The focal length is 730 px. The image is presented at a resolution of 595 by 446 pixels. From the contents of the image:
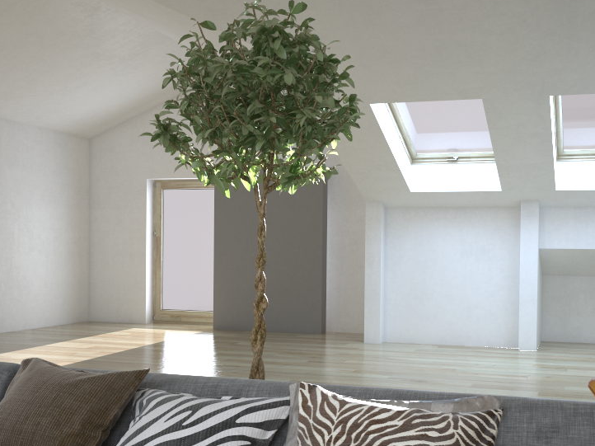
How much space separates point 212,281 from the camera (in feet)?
36.0

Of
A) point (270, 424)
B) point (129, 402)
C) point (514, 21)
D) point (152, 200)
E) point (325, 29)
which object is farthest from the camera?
point (152, 200)

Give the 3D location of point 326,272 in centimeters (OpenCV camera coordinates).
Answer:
(41, 68, 1009)

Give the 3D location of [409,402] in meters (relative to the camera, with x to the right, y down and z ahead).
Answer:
(0.31, 0.50, 1.99)

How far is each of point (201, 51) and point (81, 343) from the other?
21.6 feet

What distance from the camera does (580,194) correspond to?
7.81m

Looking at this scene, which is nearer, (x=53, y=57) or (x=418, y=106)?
(x=418, y=106)

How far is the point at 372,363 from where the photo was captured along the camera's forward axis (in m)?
7.12

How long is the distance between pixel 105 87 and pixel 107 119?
1.08 meters

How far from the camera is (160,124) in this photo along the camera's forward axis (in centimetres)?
267

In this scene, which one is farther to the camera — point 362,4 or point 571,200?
point 571,200

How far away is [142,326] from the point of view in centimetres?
1078

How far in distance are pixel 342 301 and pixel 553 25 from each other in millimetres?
5385

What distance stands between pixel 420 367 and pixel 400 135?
8.33 ft

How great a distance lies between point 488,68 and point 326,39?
136cm

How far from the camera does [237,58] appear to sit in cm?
264

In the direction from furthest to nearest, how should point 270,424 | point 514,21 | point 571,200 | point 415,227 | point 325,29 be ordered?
point 415,227, point 571,200, point 325,29, point 514,21, point 270,424

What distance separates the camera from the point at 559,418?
1945mm

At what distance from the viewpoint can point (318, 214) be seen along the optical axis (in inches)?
387

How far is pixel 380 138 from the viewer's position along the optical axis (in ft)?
24.3

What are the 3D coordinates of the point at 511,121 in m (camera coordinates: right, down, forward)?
(1.99, -0.95, 6.72)

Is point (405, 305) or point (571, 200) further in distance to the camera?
point (405, 305)

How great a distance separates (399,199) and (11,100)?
16.3 feet
